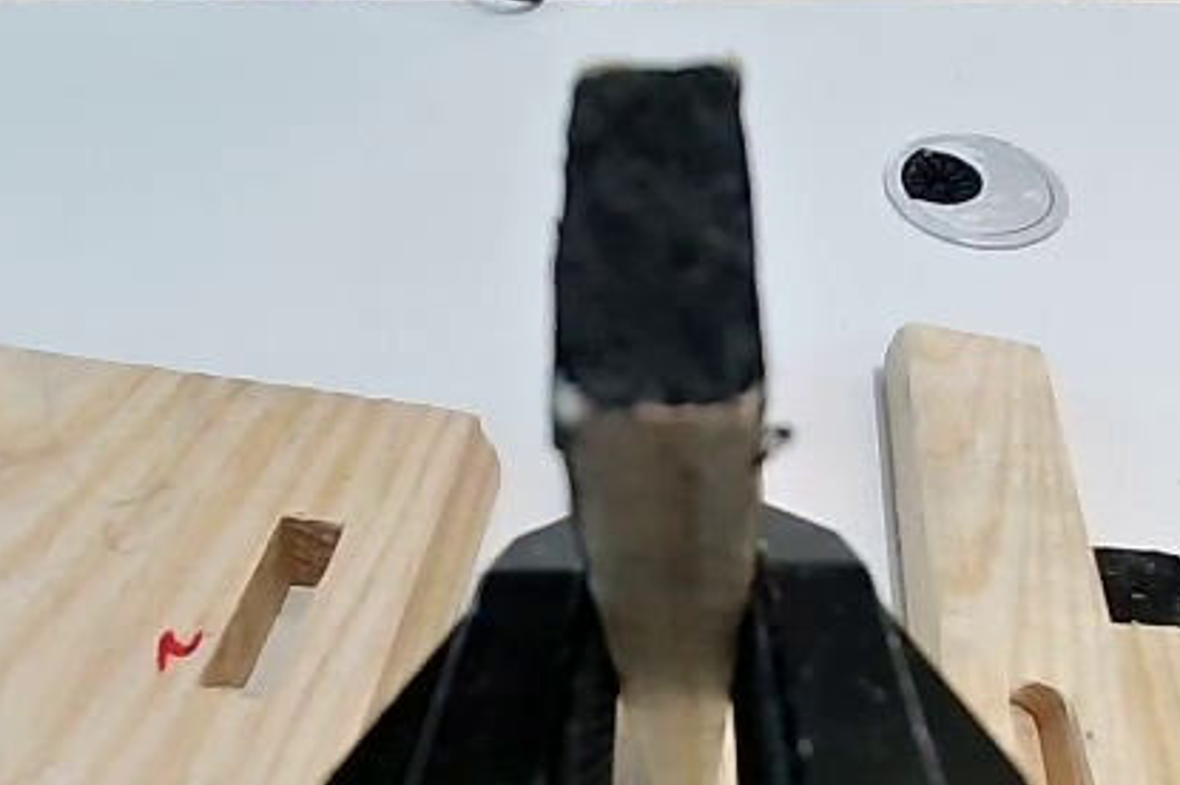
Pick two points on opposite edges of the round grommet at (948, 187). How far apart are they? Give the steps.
True span ≈ 5.9 cm
Opposite edges: (885, 180), (1065, 200)
Span in pixels = sqrt((1065 - 885)^2 + (200 - 180)^2) = 181 px
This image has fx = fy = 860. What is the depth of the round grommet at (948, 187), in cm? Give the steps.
Distance = focal length * true span / span in pixels = 860 * 5.9 / 181 = 28.0 cm
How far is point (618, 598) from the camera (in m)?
0.069
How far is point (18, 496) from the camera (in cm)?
17.1
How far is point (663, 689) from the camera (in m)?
0.085
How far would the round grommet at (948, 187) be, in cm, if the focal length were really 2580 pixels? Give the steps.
Distance = focal length * true span / span in pixels = 2580 * 5.9 / 181 = 84.1 cm
